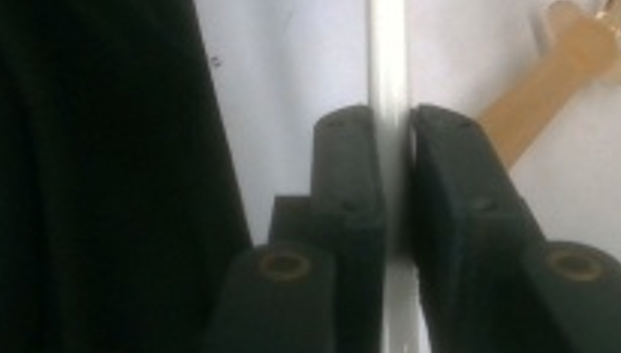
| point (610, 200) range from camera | 17.0 centimetres |
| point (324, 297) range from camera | 6.2 centimetres |
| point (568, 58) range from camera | 15.9 centimetres |
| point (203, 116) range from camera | 18.6 centimetres |
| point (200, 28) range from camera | 17.2 centimetres |
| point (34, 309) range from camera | 22.3 centimetres |
